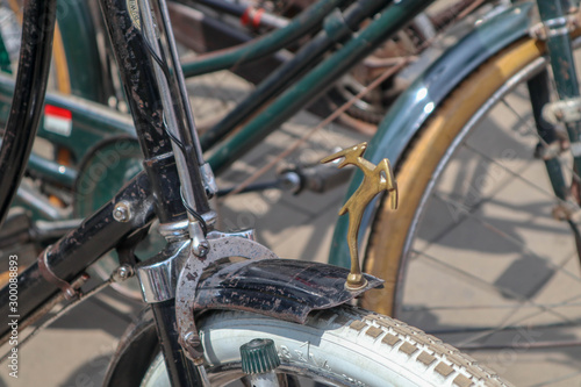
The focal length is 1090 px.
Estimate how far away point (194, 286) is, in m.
0.880
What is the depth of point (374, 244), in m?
1.138
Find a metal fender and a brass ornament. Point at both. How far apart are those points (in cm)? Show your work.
Metal fender: pixel (239, 294), depth ≈ 86.1 cm
Brass ornament: pixel (363, 199), depth ≈ 81.8 cm
Gap across the image ≈ 12.1 cm
Depth gap = 86.1 − 81.8 = 4.3 cm
Total distance = √(gap across the image² + depth gap²) = √(12.1² + 4.3²) = 12.8 cm
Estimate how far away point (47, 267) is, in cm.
102.4
